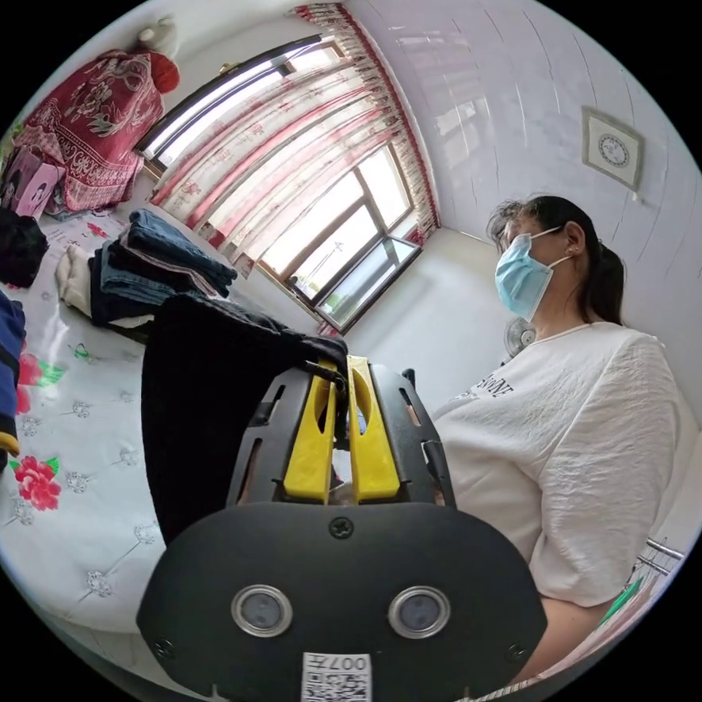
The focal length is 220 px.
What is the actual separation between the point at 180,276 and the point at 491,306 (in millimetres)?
2773

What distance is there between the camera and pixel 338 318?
112.29 inches

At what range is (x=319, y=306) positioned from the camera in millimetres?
2901

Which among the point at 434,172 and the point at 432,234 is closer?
the point at 434,172

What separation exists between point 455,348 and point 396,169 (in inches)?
88.05

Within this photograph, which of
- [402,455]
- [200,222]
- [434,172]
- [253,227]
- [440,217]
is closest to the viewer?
[402,455]

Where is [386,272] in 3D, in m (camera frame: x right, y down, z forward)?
(0.504, -1.121, 3.035)

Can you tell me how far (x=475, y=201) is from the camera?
2.08 metres

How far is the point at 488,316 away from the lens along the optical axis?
2247mm

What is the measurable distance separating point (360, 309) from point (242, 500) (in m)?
2.59

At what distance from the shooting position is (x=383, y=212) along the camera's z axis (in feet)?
8.69

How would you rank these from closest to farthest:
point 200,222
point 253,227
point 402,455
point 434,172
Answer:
point 402,455, point 200,222, point 253,227, point 434,172

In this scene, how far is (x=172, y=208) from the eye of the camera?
1.08 m

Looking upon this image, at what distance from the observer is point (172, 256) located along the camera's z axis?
0.46 meters

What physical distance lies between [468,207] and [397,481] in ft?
10.55

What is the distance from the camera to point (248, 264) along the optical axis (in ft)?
5.93

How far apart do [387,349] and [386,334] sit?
19.8 centimetres

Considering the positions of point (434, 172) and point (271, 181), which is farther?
point (434, 172)

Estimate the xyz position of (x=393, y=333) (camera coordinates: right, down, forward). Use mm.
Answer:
(521, -222, 2704)

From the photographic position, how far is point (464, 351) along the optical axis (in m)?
2.25

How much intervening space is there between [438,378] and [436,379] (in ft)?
0.09

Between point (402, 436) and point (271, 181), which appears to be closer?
point (402, 436)

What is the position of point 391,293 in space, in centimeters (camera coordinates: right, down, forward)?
(53.5, -76.8, 289.1)
